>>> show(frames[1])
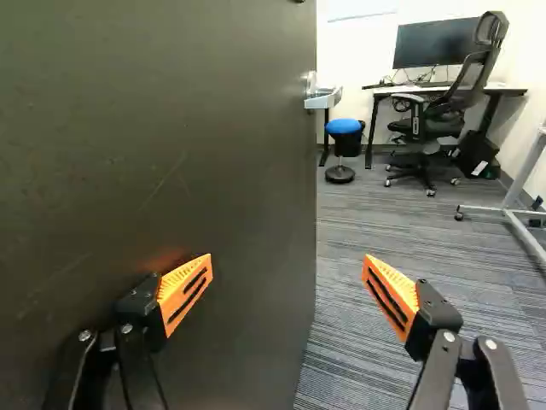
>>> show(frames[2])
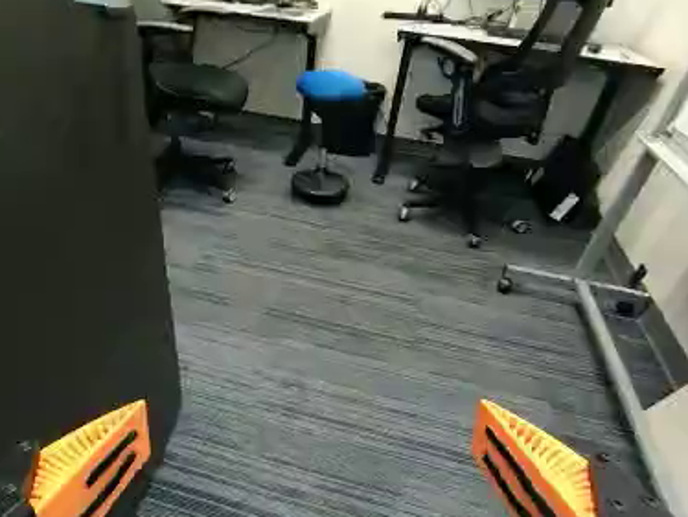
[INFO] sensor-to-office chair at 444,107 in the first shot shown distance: 1.5 meters
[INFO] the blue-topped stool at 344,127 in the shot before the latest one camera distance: 1.8 meters
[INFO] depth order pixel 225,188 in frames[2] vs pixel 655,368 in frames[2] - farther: pixel 225,188 in frames[2]
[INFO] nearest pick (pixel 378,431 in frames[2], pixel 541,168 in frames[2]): pixel 378,431 in frames[2]
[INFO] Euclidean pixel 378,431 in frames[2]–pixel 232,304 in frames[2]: 0.7 meters
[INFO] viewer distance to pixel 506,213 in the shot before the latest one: 1.4 meters
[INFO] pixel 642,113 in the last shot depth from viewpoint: 2.4 meters
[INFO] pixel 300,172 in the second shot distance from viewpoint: 2.5 meters
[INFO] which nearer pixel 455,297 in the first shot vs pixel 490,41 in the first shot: pixel 455,297 in the first shot
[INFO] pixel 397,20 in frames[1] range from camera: 2.0 meters
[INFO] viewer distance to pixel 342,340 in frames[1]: 0.9 meters
